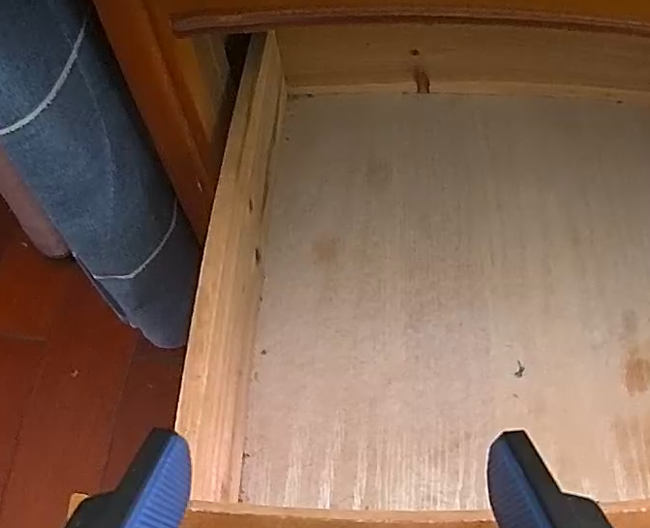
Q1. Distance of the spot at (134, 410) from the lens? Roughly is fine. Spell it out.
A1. Five hundred fifty-two millimetres.

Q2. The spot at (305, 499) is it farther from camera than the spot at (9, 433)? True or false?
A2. False.

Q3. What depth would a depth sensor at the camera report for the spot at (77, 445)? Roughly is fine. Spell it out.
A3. Five hundred thirty-seven millimetres.

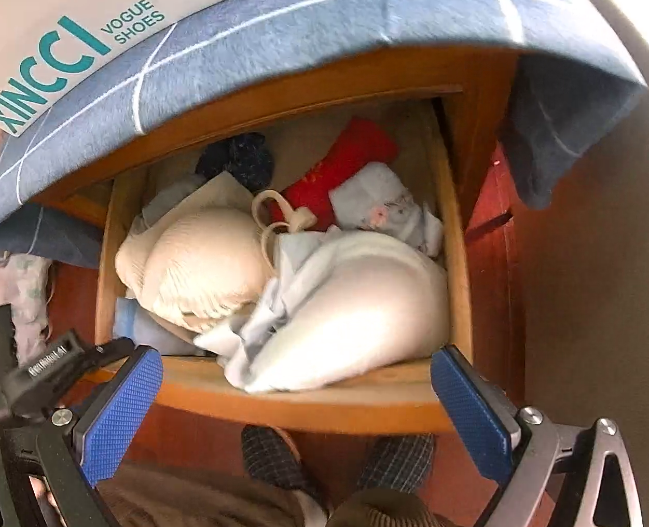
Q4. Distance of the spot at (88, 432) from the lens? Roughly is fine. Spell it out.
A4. Fifty-five millimetres.

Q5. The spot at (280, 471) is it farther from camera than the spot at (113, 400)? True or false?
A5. True.

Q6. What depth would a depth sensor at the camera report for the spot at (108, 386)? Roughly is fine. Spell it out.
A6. Seventy-four millimetres.

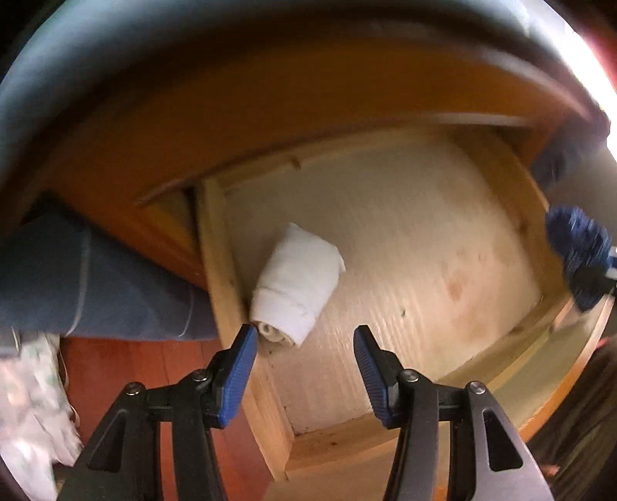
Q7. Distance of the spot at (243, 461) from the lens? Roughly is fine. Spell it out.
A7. Three hundred seventy millimetres.

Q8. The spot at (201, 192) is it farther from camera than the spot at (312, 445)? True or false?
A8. True.

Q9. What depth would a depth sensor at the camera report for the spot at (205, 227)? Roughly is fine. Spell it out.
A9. One hundred eighty-three millimetres.

